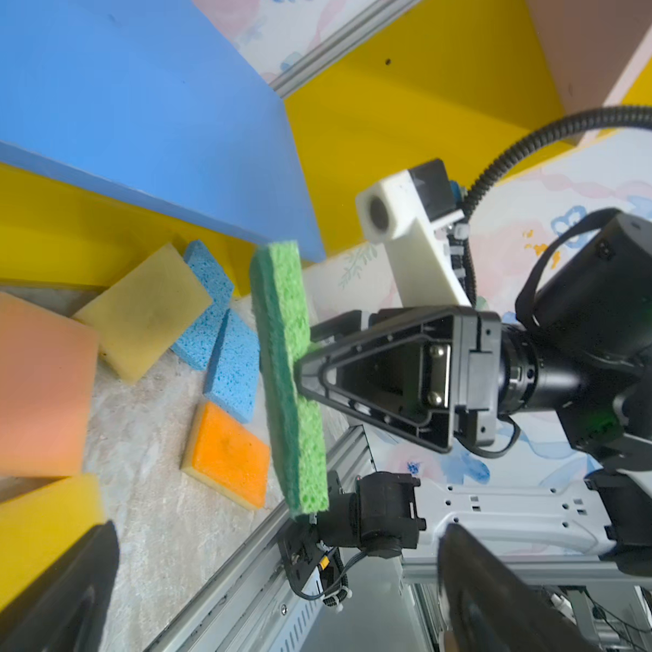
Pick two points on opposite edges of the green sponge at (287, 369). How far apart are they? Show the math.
Actual size: about 11.4 cm
Edge pixels: (272, 244), (306, 513)
Size in pixels = sqrt((306 - 272)^2 + (513 - 244)^2) = 271 px
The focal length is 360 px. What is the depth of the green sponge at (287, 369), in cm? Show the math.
Distance from the camera = focal length * actual size / size in pixels = 360 * 11.4 / 271 = 15.1 cm
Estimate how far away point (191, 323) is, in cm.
35.8
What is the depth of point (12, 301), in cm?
23.7
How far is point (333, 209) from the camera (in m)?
0.438
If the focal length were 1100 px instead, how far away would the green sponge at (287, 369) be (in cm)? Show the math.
Distance from the camera = focal length * actual size / size in pixels = 1100 * 11.4 / 271 = 46.3 cm
